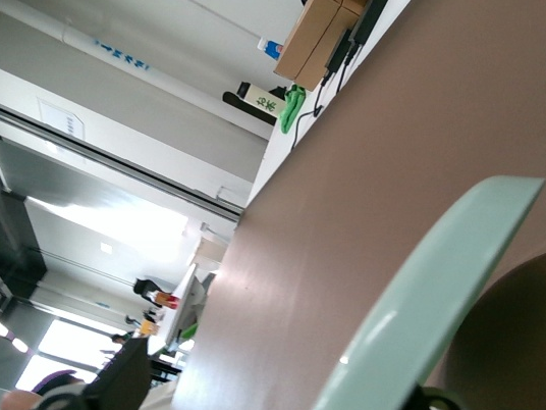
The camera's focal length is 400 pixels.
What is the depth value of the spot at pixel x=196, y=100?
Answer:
About 2.94 meters
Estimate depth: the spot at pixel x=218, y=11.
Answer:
About 2.62 meters
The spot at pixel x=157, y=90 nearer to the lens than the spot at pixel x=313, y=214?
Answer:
Nope
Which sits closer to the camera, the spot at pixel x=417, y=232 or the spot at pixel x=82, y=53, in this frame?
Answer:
The spot at pixel x=417, y=232
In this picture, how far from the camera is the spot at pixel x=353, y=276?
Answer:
About 0.43 meters
